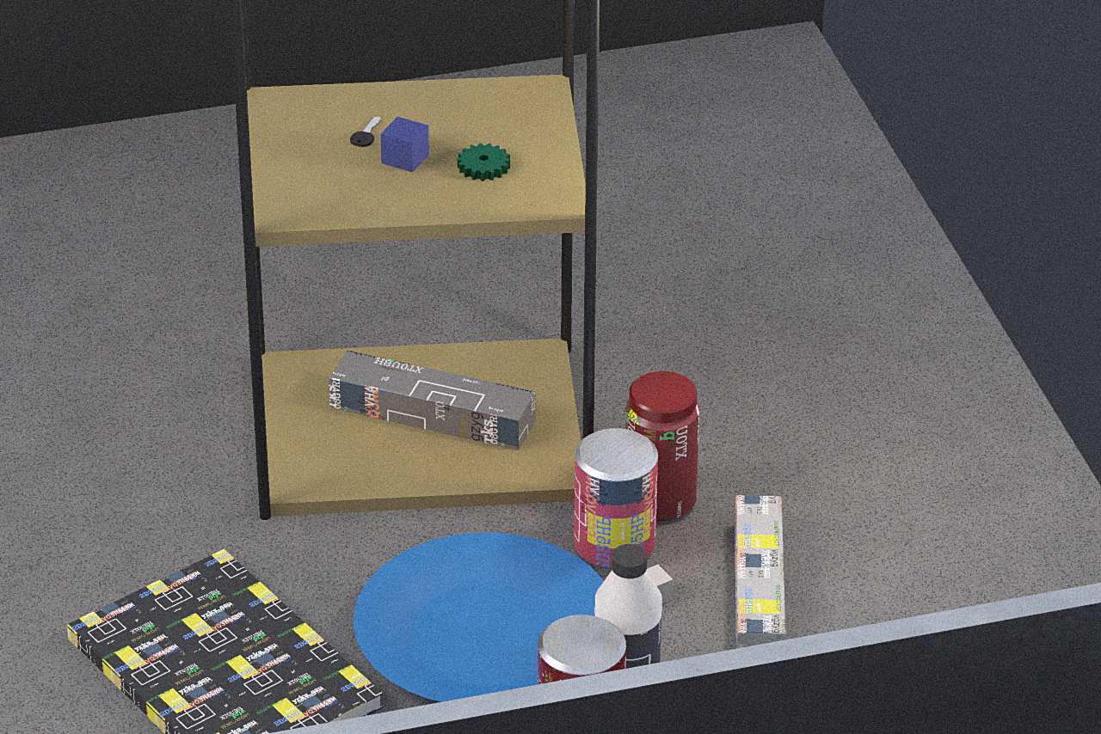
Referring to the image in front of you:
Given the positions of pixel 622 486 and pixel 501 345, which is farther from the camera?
pixel 501 345

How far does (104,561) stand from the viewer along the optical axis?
3289mm

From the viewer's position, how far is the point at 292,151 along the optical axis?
324.6cm

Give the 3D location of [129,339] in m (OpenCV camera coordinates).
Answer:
(-0.411, -0.027, 3.554)

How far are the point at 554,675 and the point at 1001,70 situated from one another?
254.8 cm

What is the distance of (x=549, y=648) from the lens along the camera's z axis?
3.03 m

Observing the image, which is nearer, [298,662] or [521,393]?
[298,662]

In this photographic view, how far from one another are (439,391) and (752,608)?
0.40 m

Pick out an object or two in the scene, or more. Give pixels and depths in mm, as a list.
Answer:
- box [433,400]: 3395 mm
- book [220,656]: 3163 mm

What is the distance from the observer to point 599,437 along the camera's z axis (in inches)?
128.27

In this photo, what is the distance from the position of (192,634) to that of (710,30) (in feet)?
3.68

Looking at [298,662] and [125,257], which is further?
[125,257]

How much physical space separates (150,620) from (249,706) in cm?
14.5

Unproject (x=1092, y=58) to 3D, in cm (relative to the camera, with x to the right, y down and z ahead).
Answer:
(80.7, -45.9, 541.0)

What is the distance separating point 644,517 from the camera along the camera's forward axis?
3.25 meters

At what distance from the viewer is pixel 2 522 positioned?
3.33 meters

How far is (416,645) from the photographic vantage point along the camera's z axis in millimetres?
3194

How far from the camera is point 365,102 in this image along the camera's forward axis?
10.858 feet
